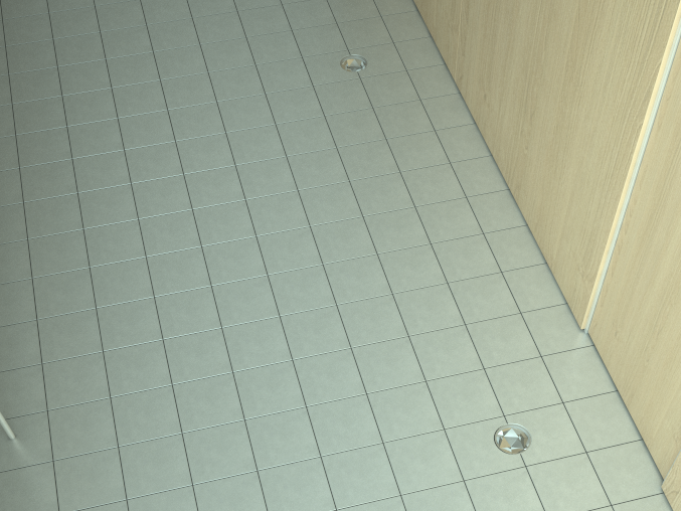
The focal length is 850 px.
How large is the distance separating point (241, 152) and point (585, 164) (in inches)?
90.6

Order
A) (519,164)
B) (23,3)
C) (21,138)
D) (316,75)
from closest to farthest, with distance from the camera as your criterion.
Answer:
(519,164) < (21,138) < (316,75) < (23,3)

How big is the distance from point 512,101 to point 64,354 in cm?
287

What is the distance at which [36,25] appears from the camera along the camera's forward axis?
22.9 feet

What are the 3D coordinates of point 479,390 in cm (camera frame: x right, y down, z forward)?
(72, 67, 448)

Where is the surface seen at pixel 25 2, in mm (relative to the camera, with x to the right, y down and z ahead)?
(-2236, -1679, 7182)

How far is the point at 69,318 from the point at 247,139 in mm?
1746

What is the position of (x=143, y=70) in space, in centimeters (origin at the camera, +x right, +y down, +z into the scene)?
(-131, -115, 656)

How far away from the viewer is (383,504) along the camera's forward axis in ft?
13.1

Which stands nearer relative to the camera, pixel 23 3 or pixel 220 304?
pixel 220 304

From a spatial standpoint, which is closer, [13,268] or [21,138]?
[13,268]

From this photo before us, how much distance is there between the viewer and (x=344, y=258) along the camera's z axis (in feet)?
17.1

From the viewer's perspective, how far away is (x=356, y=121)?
6122 mm

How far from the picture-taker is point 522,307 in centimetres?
490

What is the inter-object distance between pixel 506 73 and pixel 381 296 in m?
1.45

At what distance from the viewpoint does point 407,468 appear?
4135 millimetres

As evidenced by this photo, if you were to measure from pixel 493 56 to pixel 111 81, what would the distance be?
2561mm

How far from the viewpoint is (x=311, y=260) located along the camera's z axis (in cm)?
522

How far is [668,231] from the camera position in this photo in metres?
3.84

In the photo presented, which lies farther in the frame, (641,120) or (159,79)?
(159,79)

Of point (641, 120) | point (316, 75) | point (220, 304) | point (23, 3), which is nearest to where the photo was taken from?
point (641, 120)

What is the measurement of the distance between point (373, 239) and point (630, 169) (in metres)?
1.68

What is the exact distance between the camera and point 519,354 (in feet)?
15.3
